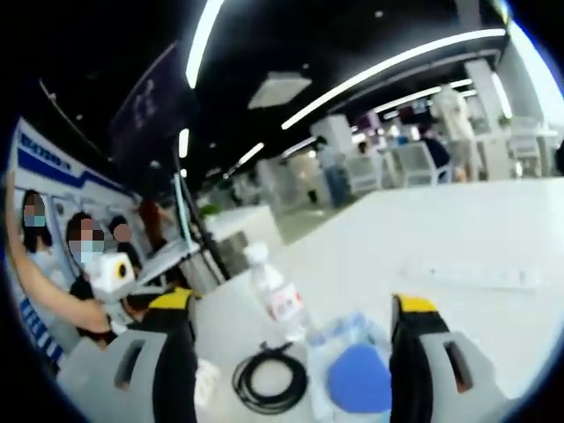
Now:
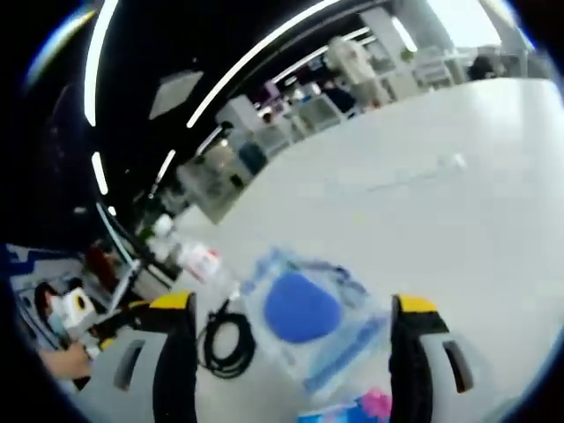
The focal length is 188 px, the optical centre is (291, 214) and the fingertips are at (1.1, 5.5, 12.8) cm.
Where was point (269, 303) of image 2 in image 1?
[335, 366]
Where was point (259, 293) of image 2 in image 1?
[328, 351]
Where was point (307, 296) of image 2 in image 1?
[376, 375]
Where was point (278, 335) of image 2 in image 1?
[333, 399]
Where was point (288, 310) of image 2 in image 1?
[352, 380]
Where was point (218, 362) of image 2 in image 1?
[259, 398]
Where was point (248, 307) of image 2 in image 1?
[311, 360]
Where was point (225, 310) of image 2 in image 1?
[283, 351]
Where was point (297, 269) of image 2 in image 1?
[373, 343]
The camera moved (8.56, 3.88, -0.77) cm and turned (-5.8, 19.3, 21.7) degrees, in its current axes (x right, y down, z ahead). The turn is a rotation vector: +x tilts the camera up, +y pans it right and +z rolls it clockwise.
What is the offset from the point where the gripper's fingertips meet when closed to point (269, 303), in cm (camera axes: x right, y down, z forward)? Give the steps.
In image 1: (335, 366)
Lens distortion: too large to triangulate
Estimated depth ≈ 22.5 cm
Right of the camera ≈ -2.9 cm
Down from the camera ≈ 11.7 cm
Offset = (right, down, depth) - fingertips = (-2.9, 11.7, 22.5) - (1.1, 5.5, 12.8) = (-4.0, 6.2, 9.7) cm
Would the fingertips close on that exact spot? no
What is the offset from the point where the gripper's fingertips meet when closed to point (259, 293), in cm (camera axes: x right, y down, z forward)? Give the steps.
In image 1: (328, 351)
Lens distortion: too large to triangulate
Estimated depth ≈ 25.4 cm
Right of the camera ≈ -4.6 cm
Down from the camera ≈ 11.5 cm
Offset = (right, down, depth) - fingertips = (-4.6, 11.5, 25.4) - (1.1, 5.5, 12.8) = (-5.7, 6.0, 12.6) cm
Would the fingertips close on that exact spot? no
